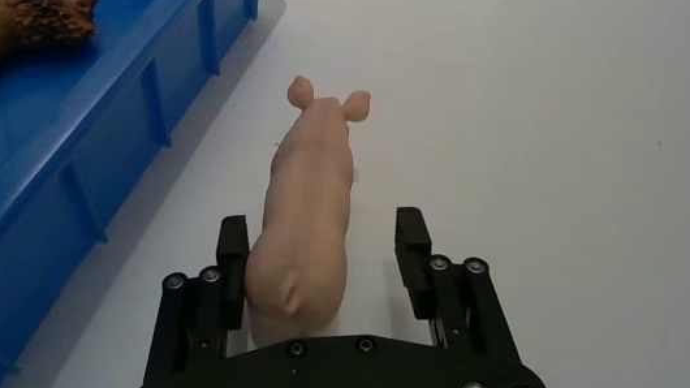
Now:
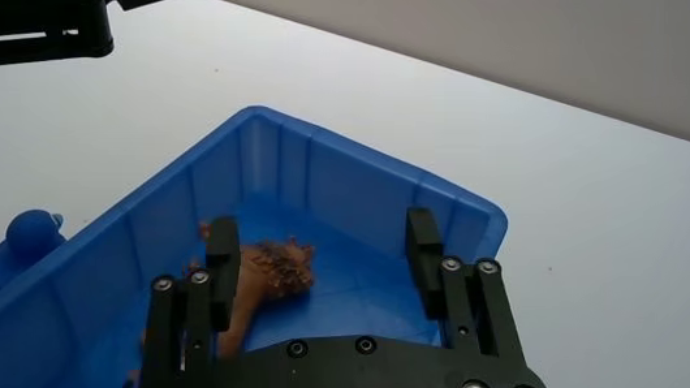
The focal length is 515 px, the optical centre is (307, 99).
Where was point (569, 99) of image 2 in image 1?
out of view
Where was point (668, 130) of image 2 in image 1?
out of view
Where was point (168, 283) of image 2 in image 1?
on the gripper
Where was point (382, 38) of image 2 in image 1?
out of view
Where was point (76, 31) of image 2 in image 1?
moved
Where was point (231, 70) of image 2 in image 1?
out of view
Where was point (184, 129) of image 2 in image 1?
out of view
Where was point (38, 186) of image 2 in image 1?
out of view
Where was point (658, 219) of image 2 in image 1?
out of view
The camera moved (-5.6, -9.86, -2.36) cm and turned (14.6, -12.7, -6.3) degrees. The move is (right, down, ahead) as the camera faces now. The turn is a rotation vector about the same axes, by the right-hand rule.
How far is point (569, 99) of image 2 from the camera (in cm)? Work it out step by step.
In image 1: out of view, so can't triangulate
Depth: about 49.8 cm
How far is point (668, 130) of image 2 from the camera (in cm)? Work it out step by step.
In image 1: out of view, so can't triangulate
Depth: about 46.7 cm
